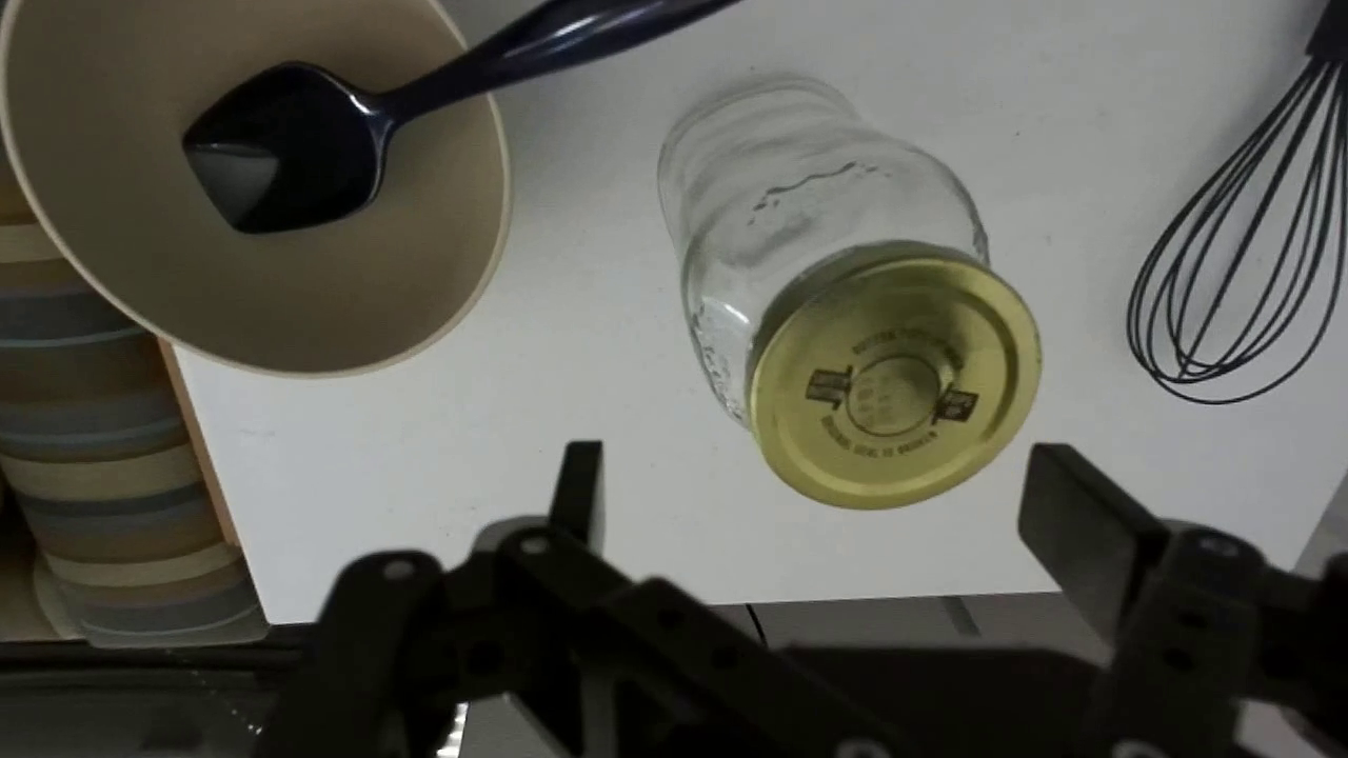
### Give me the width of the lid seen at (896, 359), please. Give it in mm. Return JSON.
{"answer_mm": 61}

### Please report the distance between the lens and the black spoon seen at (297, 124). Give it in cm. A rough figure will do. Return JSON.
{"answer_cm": 26}

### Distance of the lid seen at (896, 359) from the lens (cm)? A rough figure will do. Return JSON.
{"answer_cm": 16}

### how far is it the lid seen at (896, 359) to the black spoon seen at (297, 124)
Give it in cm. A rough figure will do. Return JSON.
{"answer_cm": 21}

